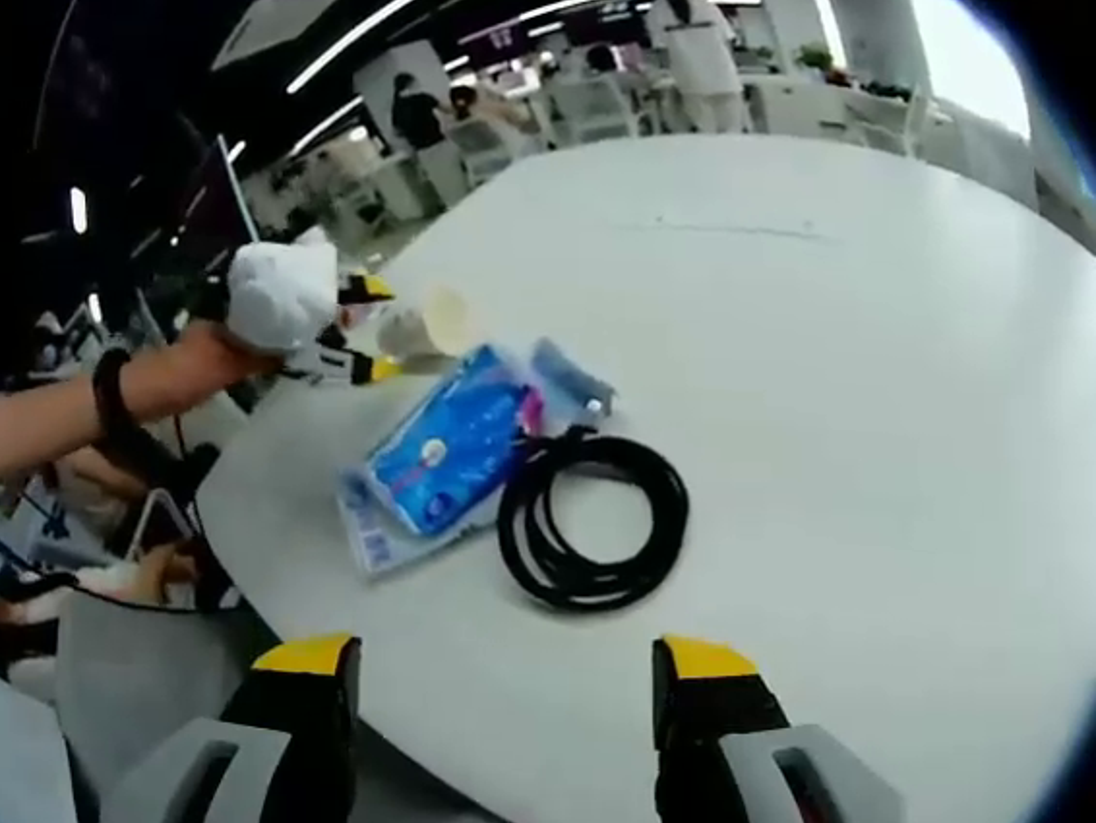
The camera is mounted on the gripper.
Teleop here, how wide is the paper cup so I can set the jaws, in centimetres?
5.1 cm
Depth reading at the paper cup, in centimetres?
37.9 cm
